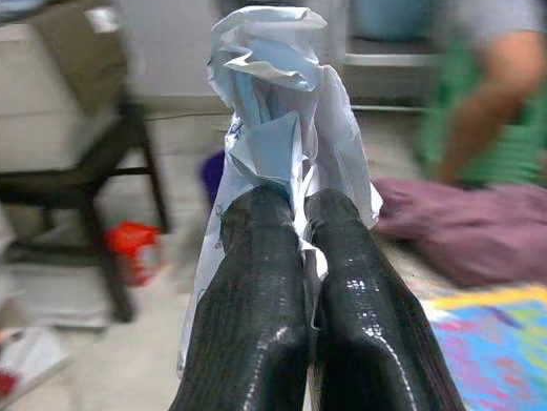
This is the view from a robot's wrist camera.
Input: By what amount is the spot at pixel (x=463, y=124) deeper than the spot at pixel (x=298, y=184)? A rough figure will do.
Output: About 943 millimetres.
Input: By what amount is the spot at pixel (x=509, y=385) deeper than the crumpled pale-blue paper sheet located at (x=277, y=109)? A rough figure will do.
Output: About 367 millimetres.
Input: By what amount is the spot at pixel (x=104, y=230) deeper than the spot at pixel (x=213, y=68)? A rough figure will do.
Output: About 784 millimetres.
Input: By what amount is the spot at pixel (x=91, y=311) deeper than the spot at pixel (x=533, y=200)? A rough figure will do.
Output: About 380 millimetres.
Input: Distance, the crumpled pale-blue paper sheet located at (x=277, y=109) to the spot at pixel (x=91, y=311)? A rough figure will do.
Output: About 1020 millimetres.
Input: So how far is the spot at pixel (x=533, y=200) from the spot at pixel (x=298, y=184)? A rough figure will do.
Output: About 625 millimetres.
